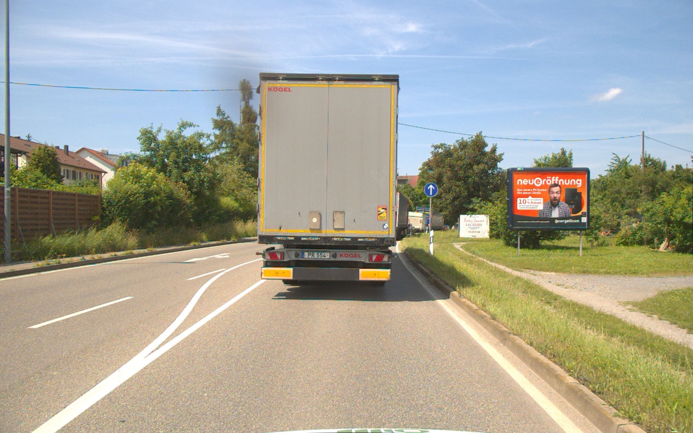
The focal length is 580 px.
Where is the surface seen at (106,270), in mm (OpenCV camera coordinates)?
(-6634, 1469, 15744)

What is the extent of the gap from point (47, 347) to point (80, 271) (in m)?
9.40

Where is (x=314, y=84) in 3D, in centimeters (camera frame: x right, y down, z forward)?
(-68, -221, 1054)

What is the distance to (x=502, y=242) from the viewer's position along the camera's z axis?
3716 centimetres

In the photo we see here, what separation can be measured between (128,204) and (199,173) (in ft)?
28.7

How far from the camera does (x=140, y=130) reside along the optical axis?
3099 centimetres

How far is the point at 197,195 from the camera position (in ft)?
106

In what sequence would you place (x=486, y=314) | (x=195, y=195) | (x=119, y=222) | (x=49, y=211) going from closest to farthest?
1. (x=486, y=314)
2. (x=49, y=211)
3. (x=119, y=222)
4. (x=195, y=195)

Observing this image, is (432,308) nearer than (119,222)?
Yes

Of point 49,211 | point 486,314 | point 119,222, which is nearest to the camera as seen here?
point 486,314

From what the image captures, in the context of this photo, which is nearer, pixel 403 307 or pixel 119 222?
pixel 403 307

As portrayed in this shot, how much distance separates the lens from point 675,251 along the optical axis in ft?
96.8

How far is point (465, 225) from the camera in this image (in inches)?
1874

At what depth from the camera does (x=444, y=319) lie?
8.75 metres

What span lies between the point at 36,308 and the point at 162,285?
3256 mm

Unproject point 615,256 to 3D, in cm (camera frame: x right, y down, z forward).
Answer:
(1201, 188, 2662)

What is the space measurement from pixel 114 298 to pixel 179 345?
4.33 metres

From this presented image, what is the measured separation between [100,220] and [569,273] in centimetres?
1807

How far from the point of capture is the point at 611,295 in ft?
48.6

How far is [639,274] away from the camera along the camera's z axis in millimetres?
21365

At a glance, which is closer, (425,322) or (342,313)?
(425,322)

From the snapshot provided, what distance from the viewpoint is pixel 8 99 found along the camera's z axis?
15919 mm

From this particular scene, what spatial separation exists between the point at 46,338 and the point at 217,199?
1114 inches
